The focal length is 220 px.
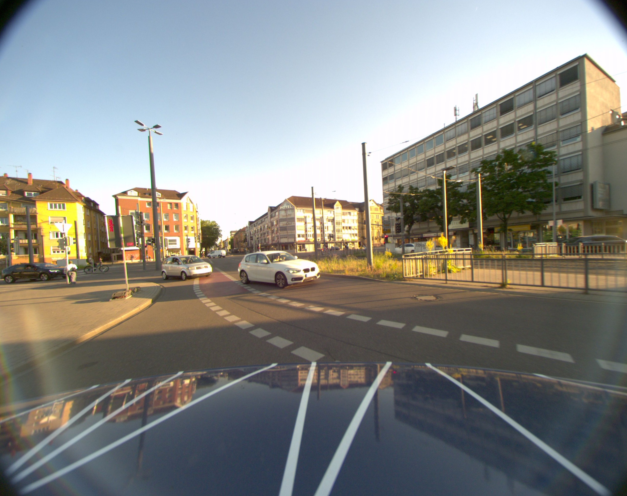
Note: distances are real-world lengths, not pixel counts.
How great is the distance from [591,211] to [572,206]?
1580 mm

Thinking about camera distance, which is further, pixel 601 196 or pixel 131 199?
pixel 131 199

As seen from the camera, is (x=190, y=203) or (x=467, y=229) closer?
(x=467, y=229)

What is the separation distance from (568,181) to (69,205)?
288ft

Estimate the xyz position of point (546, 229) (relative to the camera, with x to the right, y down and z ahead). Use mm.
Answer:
(28293, -2182, 26776)

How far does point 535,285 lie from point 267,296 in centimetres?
834

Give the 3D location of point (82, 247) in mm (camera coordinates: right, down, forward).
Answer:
(-54818, -36, 53075)

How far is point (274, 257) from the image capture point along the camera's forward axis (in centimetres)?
973

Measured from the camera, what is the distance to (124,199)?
56.7 metres

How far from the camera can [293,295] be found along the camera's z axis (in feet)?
25.2

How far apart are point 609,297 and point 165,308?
39.0 feet

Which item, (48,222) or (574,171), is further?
(48,222)

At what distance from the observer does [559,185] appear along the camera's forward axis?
80.5 ft

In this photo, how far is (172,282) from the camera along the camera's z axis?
45.8ft

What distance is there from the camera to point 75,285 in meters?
14.6

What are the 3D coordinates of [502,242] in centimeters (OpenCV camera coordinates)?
(2524, -69, 2947)

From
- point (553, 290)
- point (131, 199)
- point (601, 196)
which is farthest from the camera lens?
point (131, 199)

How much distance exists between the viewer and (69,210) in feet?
168

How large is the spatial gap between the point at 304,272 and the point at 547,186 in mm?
29536

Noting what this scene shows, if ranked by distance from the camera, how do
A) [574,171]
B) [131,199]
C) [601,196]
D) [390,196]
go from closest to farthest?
[601,196], [574,171], [390,196], [131,199]

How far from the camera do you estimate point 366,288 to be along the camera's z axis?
7.46 meters

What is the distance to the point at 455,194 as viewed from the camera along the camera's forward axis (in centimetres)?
2797

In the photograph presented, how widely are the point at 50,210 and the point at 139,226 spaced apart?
6039 centimetres
